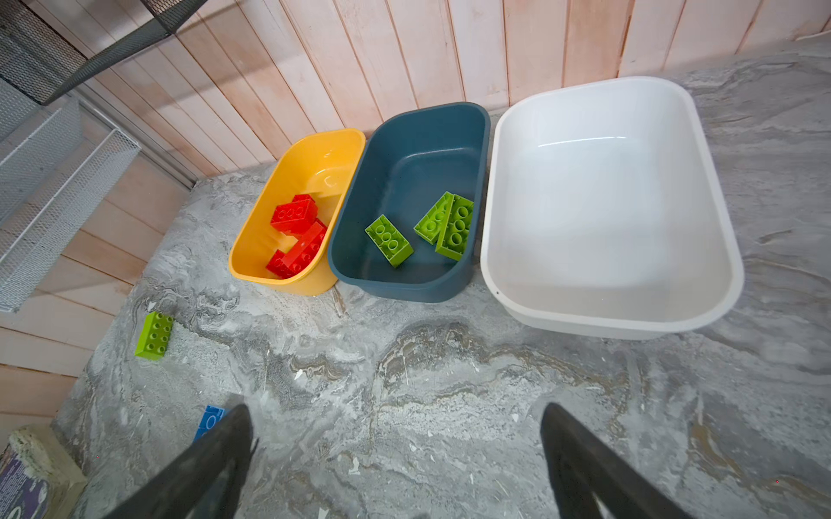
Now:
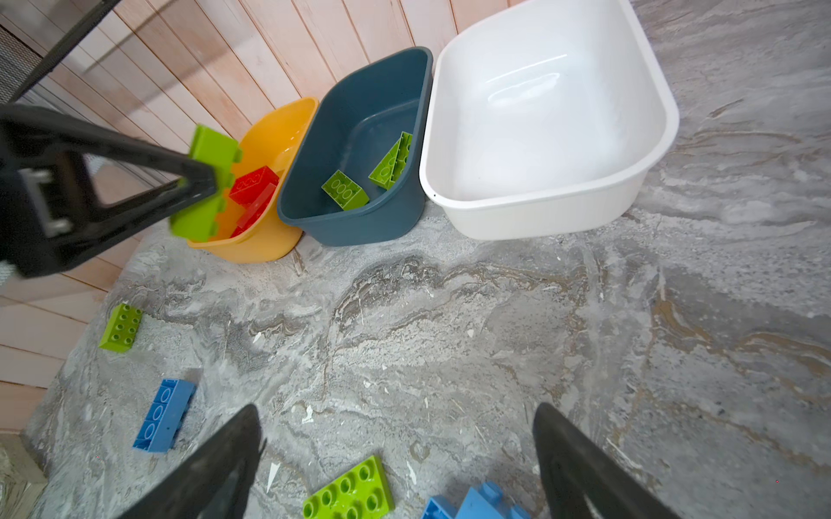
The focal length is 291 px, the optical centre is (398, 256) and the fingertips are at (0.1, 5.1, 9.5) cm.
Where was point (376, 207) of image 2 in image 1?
[433, 286]
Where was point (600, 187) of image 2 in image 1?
[652, 330]
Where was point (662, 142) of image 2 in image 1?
[730, 301]
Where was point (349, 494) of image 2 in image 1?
out of view
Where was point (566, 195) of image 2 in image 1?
[618, 328]
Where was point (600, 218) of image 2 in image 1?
[647, 336]
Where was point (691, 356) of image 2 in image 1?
[722, 485]
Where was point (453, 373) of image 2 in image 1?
[498, 454]
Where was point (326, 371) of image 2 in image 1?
[371, 426]
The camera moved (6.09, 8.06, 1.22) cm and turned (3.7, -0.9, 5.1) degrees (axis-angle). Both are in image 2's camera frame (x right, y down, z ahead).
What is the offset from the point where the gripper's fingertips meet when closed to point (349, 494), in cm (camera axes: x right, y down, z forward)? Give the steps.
In image 1: out of view, so can't triangulate
Estimated depth ≈ 20.4 cm
Right of the camera ≈ -3.5 cm
Down from the camera ≈ 15.7 cm
From the fingertips = (right, down, depth) - fingertips = (-3.5, 15.7, 20.4) - (0.1, 5.1, 9.5) = (-3.6, 10.6, 10.9) cm
Between the fingers? no
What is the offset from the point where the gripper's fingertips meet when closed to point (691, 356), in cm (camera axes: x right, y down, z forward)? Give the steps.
In image 1: (722, 485)
Lens distortion: small, but non-square pixels can throw off triangulation
Estimated depth ≈ 16.8 cm
Right of the camera ≈ 17.0 cm
Down from the camera ≈ 5.4 cm
From the fingertips = (right, down, depth) - fingertips = (17.0, 5.4, 16.8) - (0.1, 5.1, 9.5) = (16.9, 0.3, 7.3) cm
Between the fingers? no
